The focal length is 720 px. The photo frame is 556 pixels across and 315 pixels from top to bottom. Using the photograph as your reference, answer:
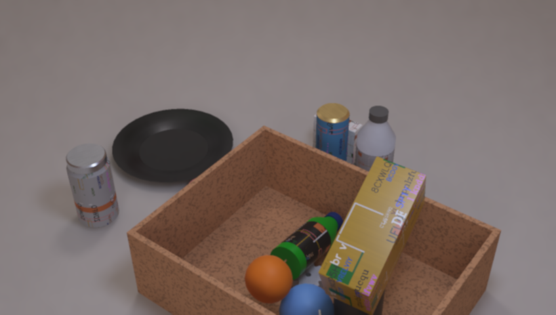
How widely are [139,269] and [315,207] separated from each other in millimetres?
311

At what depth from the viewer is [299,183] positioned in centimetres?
115.9

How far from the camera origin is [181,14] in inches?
67.13

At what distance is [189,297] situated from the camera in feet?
3.122

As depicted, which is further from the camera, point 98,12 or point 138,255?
point 98,12

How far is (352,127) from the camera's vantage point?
4.033 ft

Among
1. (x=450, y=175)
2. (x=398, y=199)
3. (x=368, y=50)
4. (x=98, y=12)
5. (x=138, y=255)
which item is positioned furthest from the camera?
(x=98, y=12)

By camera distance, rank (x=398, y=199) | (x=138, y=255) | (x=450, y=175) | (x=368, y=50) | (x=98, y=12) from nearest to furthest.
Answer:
(x=398, y=199) → (x=138, y=255) → (x=450, y=175) → (x=368, y=50) → (x=98, y=12)

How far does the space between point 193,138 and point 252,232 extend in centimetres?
26.9

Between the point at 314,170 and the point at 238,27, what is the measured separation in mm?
633

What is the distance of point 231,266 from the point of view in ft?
3.527

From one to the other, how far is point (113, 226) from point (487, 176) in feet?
2.063

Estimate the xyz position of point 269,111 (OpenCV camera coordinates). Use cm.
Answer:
(-1.7, -8.9, 139.3)

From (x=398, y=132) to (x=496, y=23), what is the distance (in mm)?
498

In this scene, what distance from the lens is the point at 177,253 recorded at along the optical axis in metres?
1.073

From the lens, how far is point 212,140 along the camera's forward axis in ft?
4.291

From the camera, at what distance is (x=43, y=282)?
1.058 metres

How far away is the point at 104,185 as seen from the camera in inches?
43.28

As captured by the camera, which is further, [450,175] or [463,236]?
[450,175]

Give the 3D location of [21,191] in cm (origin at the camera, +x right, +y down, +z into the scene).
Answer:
(-42.9, 5.8, 121.4)

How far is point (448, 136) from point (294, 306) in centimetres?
54.1

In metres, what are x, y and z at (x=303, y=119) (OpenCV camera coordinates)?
(0.048, -0.073, 1.372)
